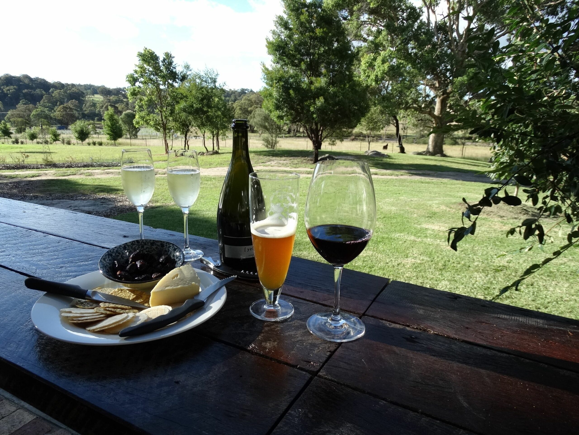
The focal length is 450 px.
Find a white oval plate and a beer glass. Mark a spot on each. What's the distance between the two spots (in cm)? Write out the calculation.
White oval plate: pixel (84, 337), depth ≈ 56.0 cm
Beer glass: pixel (273, 238), depth ≈ 63.0 cm
Gap across the image ≈ 25.9 cm
Depth gap = 63.0 − 56.0 = 7.0 cm
Straight-line distance = √(gap across the image² + depth gap²) = √(25.9² + 7.0²) = 26.8 cm
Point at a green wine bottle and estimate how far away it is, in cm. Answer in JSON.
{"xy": [237, 206], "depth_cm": 88.2}
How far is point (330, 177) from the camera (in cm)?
59.7
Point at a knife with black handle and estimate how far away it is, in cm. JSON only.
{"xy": [77, 292], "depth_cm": 64.5}
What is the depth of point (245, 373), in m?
0.54
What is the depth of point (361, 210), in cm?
60.8
